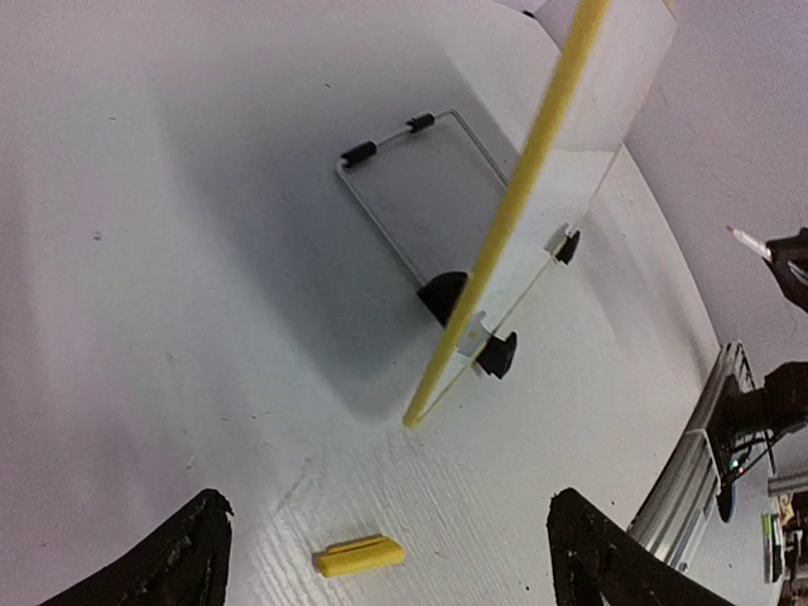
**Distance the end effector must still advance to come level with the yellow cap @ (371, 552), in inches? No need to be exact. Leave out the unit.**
2

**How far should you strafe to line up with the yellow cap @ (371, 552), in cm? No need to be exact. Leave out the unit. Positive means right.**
-1

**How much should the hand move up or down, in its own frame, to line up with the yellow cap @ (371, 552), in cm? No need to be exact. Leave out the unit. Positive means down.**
11

